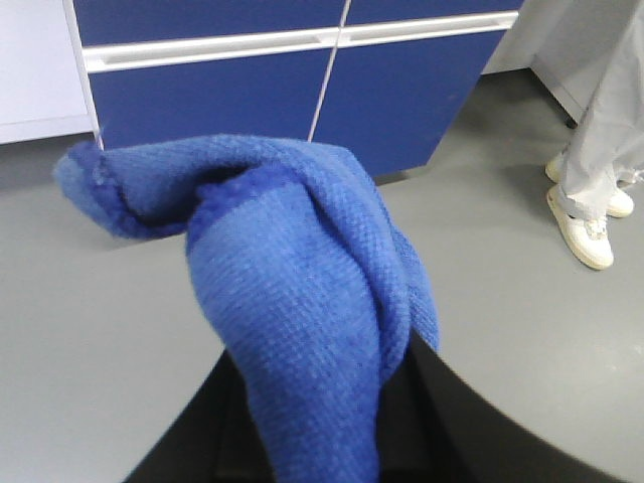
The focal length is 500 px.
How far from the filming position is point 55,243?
44.35 inches

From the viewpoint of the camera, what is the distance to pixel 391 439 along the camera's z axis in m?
0.085

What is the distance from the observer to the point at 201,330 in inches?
42.34

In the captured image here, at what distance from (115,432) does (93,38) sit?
2.259 ft

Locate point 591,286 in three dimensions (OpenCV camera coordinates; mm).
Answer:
(755, 174, 1410)

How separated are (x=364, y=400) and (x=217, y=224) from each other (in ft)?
0.128

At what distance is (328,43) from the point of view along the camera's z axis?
34.55 inches

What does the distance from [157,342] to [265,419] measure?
3.419 feet

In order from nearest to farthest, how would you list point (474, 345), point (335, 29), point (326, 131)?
point (335, 29)
point (326, 131)
point (474, 345)

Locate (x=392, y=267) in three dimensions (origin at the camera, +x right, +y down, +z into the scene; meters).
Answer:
(0.014, 0.008, 0.096)

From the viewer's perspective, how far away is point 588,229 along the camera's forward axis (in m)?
1.451

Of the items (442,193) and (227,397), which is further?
(442,193)

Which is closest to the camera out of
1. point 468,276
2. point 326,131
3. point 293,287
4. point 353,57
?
point 293,287

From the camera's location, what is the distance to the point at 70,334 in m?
1.020

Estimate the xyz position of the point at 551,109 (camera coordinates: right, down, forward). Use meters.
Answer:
(0.844, -0.420, 1.842)

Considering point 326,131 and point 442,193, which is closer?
point 326,131

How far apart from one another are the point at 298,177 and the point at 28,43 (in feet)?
3.850

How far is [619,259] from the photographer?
149.6 cm

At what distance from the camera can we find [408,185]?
1.470 meters

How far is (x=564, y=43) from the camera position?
1739mm

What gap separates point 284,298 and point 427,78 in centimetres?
107.3

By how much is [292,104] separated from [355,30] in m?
0.178
